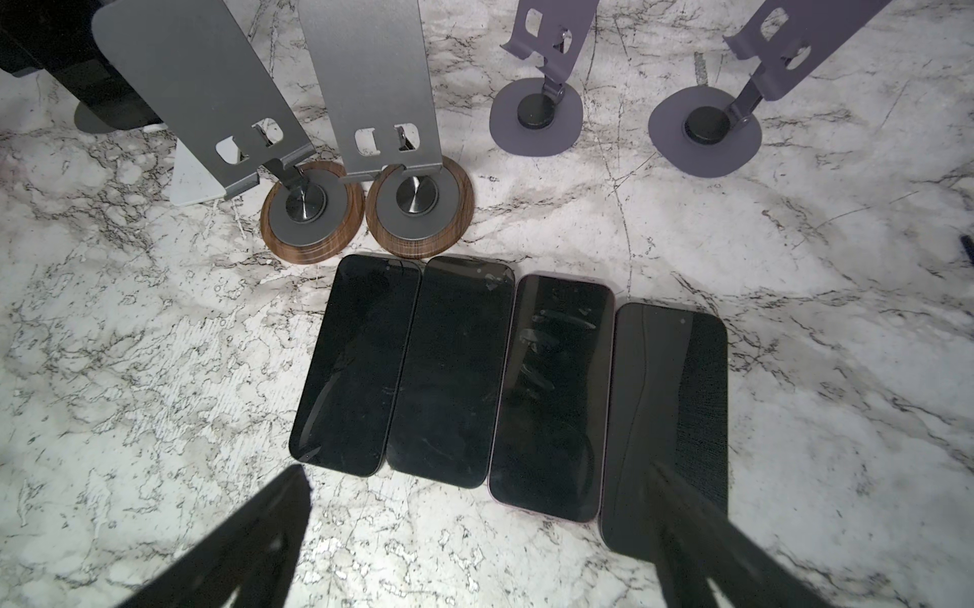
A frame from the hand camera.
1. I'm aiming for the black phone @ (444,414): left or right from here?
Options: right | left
left
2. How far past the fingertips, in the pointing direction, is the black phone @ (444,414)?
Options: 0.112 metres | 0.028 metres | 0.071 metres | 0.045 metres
0.112 metres
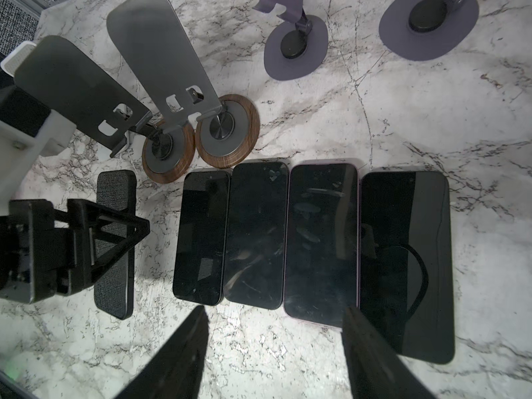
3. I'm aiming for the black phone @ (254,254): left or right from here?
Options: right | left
left
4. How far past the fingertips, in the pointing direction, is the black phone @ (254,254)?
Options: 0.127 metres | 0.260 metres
0.127 metres
